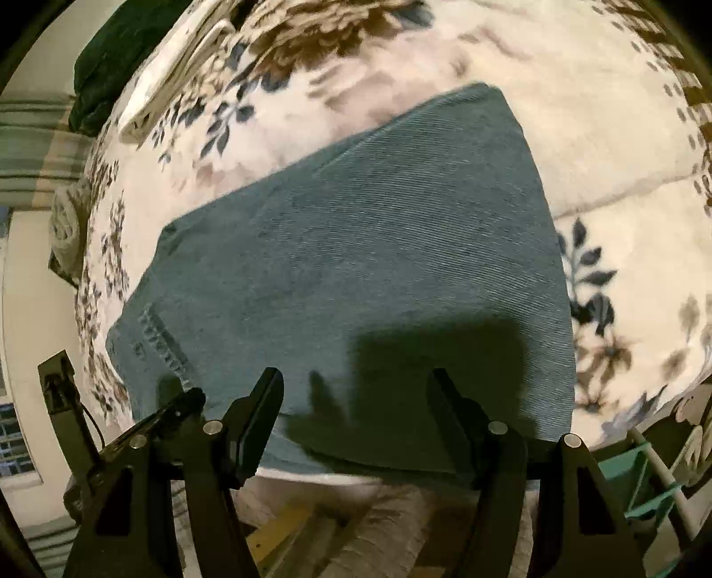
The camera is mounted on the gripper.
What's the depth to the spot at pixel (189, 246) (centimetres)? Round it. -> The spot at pixel (189, 246) appears at a camera distance of 18 centimetres.
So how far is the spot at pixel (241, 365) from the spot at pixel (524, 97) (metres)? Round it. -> The straight-line distance between the spot at pixel (241, 365) and the spot at pixel (524, 97) is 0.23 metres.
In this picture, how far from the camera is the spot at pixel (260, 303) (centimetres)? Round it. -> The spot at pixel (260, 303) sits 15 centimetres from the camera.
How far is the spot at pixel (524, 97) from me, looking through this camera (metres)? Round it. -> The camera is separated from the spot at pixel (524, 97) by 0.08 metres.
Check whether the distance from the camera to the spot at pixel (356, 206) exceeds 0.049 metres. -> yep
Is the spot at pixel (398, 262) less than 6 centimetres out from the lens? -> nope
